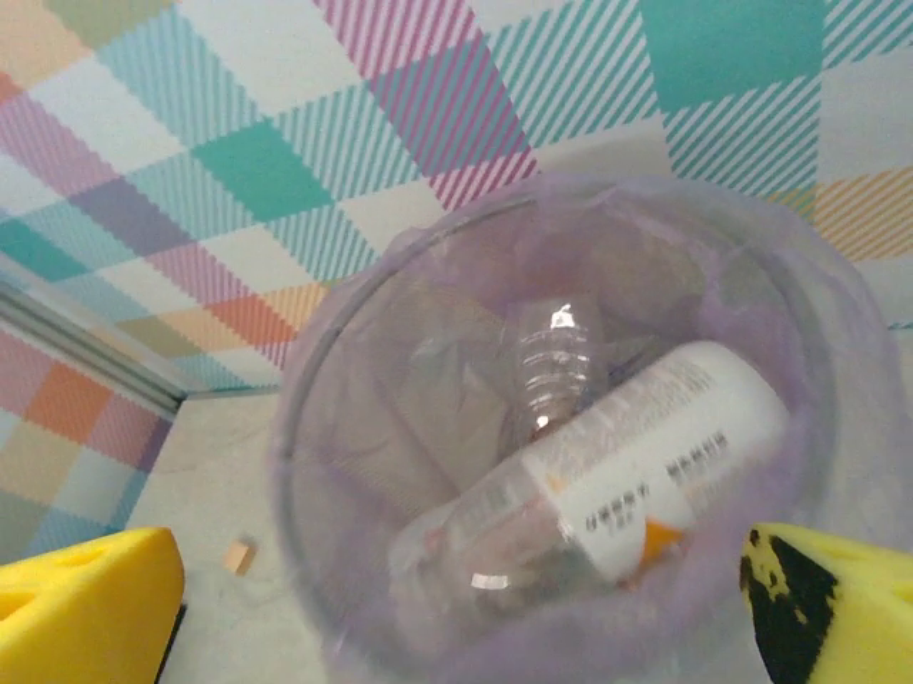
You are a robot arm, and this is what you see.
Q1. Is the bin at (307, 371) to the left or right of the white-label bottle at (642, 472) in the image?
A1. left

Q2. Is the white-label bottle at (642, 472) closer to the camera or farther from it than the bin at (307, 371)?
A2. closer

